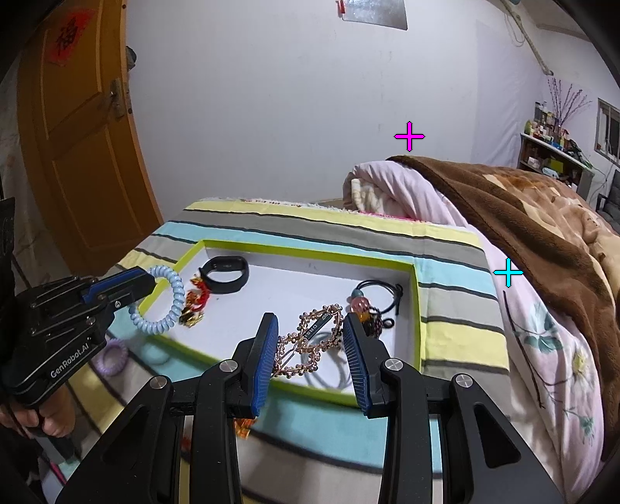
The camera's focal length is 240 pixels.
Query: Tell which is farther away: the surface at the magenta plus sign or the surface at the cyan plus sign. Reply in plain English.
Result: Between the surface at the magenta plus sign and the surface at the cyan plus sign, the greater distance from the camera belongs to the surface at the magenta plus sign.
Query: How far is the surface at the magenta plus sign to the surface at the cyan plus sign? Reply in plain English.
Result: As the crow flies, the surface at the magenta plus sign to the surface at the cyan plus sign is 121.6 centimetres.
